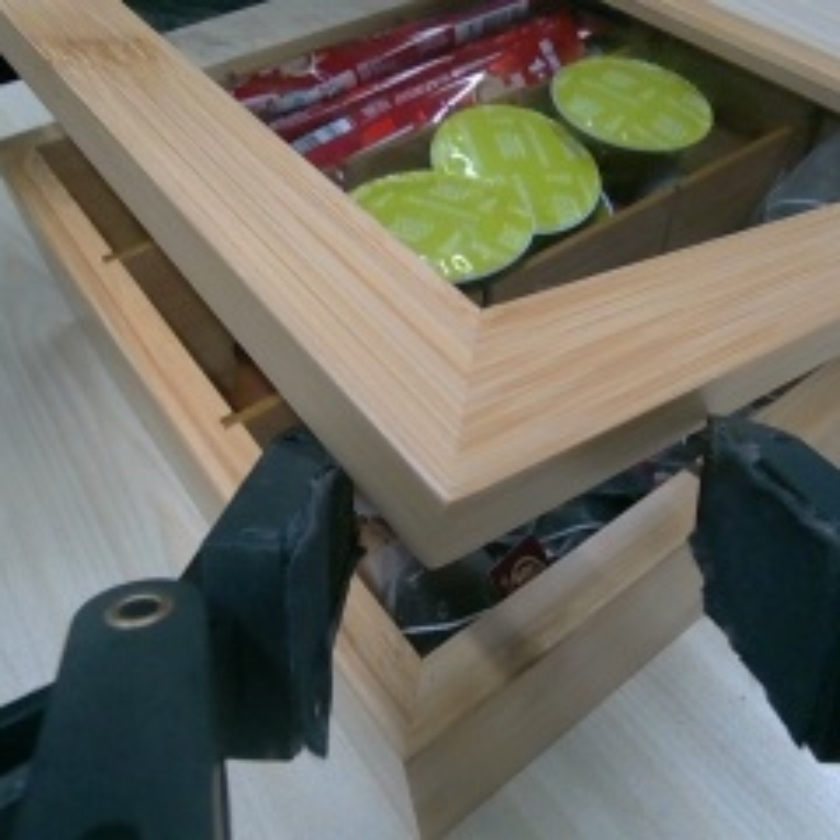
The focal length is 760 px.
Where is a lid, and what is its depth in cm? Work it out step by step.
Pixel: (628, 103)
Edges: (550, 93), (713, 116)
Apparent span = sqrt((713 - 550)^2 + (116 - 93)^2) = 165 px
True span: about 5.4 cm
Depth = focal length * true span / apparent span = 760 * 5.4 / 165 = 24.9 cm
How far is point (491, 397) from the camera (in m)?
0.087
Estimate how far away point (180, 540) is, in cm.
23.1
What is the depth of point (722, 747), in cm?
19.2
